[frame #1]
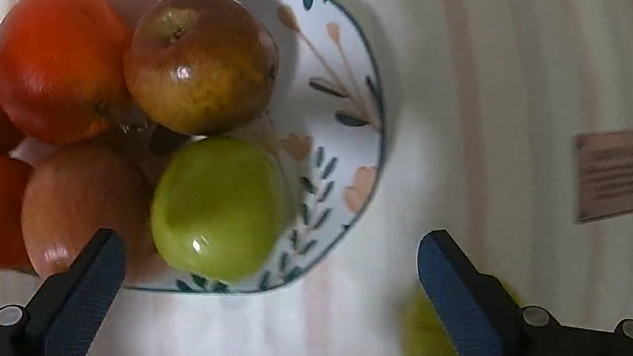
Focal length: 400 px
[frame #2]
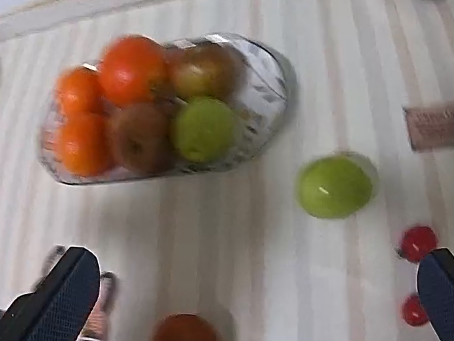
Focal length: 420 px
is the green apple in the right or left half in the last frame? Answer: right
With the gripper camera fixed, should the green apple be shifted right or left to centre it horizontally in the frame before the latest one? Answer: right
